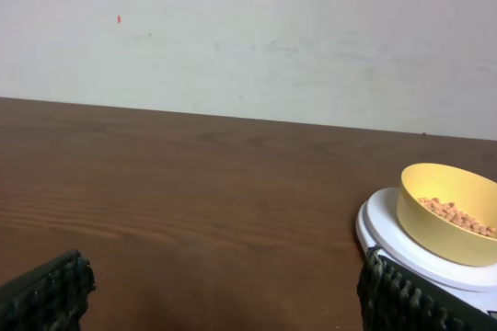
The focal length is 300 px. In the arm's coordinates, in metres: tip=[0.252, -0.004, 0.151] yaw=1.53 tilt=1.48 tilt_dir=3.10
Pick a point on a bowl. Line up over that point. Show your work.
Bowl: at (481, 198)
Spot straight below the gripper: below the picture
Offset right in the picture ≈ 0.281 m
Offset up in the picture ≈ 0.192 m
Picture right, in the arm's axes = (cos(yaw), sin(yaw)) = (cos(1.53), sin(1.53)) = (0.041, 0.999)
Picture up, in the arm's axes = (-sin(yaw), cos(yaw)) = (-0.999, 0.041)
Move = offset right * picture right + offset up * picture up = 0.281 * (0.041, 0.999) + 0.192 * (-0.999, 0.041) = (-0.180, 0.289) m
Goal = tip + move = (0.252, -0.004) + (-0.180, 0.289) = (0.072, 0.285) m
Length of the move = sqrt((-0.180)^2 + 0.289^2) = 0.340 m
Lined up to begin with (within 0.02 m)? 0.340 >= 0.02, so no
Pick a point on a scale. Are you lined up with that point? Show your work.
Scale: at (484, 285)
Spot straight below the gripper: below the picture
Offset right in the picture ≈ 0.233 m
Offset up in the picture ≈ 0.103 m
Picture right, in the arm's axes = (cos(yaw), sin(yaw)) = (cos(1.53), sin(1.53)) = (0.041, 0.999)
Picture up, in the arm's axes = (-sin(yaw), cos(yaw)) = (-0.999, 0.041)
Move = offset right * picture right + offset up * picture up = 0.233 * (0.041, 0.999) + 0.103 * (-0.999, 0.041) = (-0.093, 0.237) m
Goal = tip + move = (0.252, -0.004) + (-0.093, 0.237) = (0.159, 0.233) m
Length of the move = sqrt((-0.093)^2 + 0.237^2) = 0.255 m
Lined up (within 0.02 m)? 0.255 >= 0.02, so no
